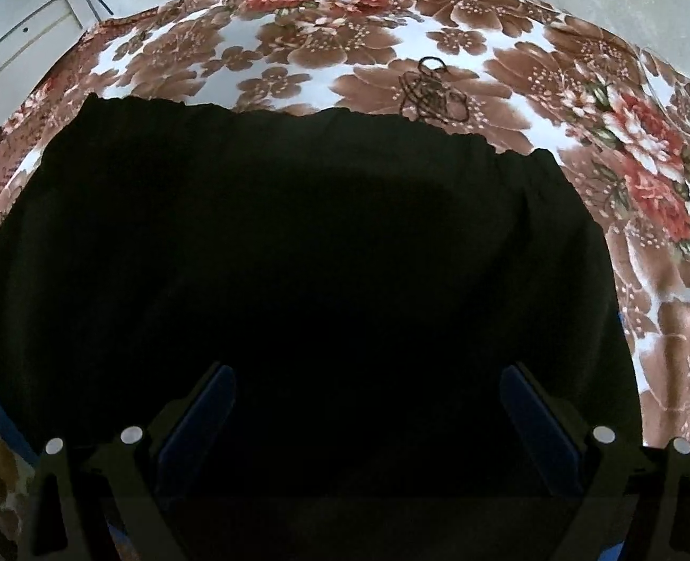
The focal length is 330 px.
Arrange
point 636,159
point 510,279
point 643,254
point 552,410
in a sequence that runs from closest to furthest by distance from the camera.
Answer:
point 552,410, point 510,279, point 643,254, point 636,159

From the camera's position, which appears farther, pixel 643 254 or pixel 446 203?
pixel 643 254

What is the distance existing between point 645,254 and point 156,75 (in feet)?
2.15

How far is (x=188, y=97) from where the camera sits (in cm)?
31.6

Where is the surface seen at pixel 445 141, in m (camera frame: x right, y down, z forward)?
(0.063, -0.089, 0.189)

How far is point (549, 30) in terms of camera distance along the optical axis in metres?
0.34

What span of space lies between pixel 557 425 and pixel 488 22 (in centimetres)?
55.9

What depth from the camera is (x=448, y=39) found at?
35.8 centimetres

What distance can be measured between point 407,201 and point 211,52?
0.43m

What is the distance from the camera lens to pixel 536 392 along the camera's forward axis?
0.279ft

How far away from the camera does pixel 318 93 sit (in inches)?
12.02

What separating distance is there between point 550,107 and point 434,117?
178 mm

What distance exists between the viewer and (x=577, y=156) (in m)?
0.27

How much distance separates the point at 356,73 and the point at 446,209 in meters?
0.26

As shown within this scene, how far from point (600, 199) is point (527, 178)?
0.14 m

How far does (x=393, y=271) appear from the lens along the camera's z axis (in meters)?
0.15

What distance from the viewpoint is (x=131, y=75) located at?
36.8 cm

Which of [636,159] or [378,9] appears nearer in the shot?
[636,159]

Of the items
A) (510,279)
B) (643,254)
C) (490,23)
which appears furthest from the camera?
(490,23)

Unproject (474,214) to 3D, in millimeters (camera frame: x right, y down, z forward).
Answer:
(72, -37, 170)

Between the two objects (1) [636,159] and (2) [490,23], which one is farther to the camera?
(2) [490,23]

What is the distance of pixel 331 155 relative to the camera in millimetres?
175

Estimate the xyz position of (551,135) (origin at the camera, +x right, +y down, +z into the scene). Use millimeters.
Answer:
(226, -162, 283)
